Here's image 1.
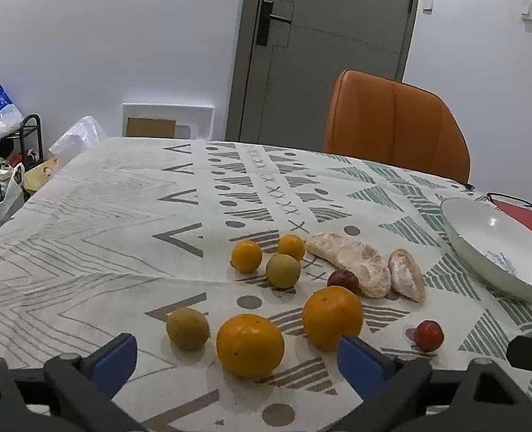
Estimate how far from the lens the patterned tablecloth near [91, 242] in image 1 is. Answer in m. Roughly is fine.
The patterned tablecloth near [91, 242] in image 1 sits about 0.27 m away.
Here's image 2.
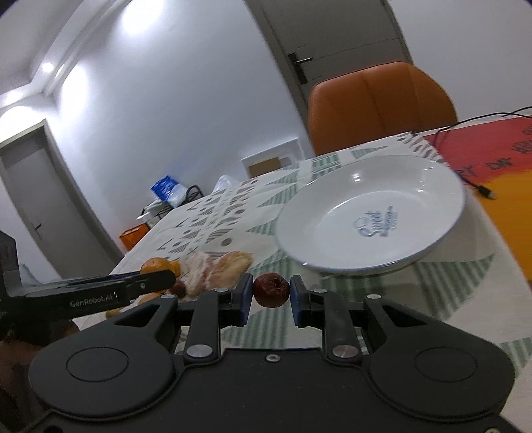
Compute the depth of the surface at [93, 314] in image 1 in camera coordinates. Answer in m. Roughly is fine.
Depth: 0.21 m.
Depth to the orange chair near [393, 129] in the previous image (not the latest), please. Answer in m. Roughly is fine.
It's roughly 0.88 m from the lens.
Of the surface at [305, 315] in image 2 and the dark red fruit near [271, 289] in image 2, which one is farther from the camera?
The dark red fruit near [271, 289] in image 2, it's more distant.
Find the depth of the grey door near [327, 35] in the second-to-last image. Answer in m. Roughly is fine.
About 1.58 m.
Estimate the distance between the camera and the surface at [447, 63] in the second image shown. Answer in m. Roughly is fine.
Roughly 0.81 m from the viewpoint.
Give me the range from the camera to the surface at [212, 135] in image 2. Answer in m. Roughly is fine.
Approximately 1.80 m.
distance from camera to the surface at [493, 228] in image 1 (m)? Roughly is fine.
I'd say 0.43 m.
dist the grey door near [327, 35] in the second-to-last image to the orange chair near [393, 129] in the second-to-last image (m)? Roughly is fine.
Around 0.97 m.
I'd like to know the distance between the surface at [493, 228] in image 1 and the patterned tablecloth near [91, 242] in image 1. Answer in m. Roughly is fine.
0.50 m
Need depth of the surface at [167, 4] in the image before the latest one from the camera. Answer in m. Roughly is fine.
The surface at [167, 4] in the image before the latest one sits about 1.40 m away.
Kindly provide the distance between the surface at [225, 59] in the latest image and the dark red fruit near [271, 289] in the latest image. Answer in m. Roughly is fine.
That's roughly 1.80 m.
